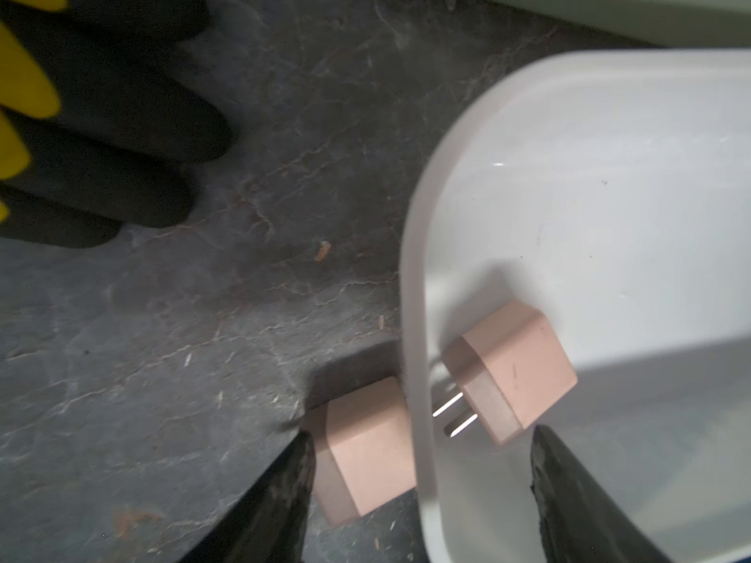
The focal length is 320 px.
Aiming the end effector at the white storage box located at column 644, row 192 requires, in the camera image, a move up.
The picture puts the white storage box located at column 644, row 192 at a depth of 15 centimeters.
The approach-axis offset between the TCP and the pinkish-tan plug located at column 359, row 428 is 2 centimeters.
